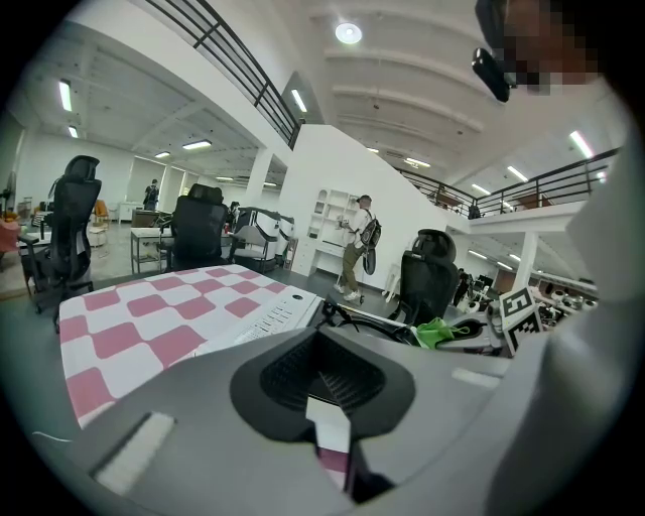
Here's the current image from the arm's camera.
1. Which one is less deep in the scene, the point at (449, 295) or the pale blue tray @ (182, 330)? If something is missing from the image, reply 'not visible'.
not visible
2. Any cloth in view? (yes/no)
yes
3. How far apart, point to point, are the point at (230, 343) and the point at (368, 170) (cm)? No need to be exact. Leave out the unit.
371
